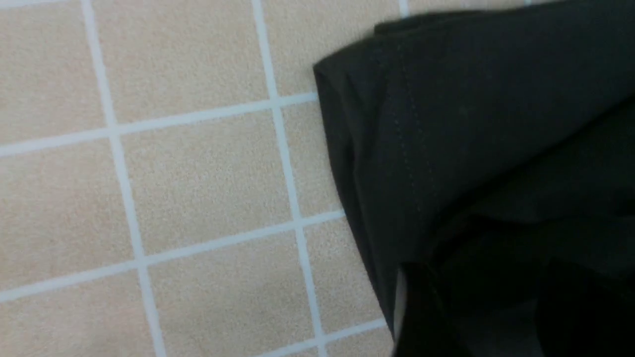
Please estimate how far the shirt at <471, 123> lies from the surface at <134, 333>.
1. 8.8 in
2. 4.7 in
2. 4.7 in
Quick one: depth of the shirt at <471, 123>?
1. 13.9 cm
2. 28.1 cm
1. 13.9 cm
